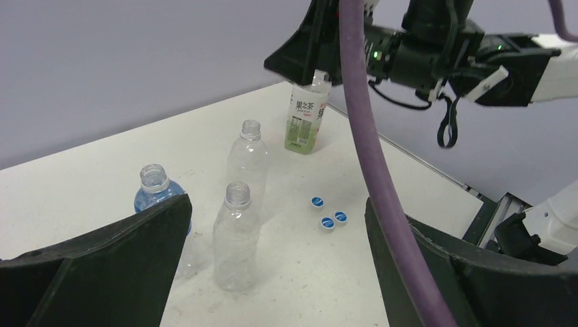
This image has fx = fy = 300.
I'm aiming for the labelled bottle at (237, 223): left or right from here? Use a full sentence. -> Measured against the claw, the labelled bottle at (237, 223) lies left.
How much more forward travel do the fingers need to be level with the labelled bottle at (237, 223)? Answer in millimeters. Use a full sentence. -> Counting only the direction the gripper points, the labelled bottle at (237, 223) is ahead of the jaw tips by 92 mm.
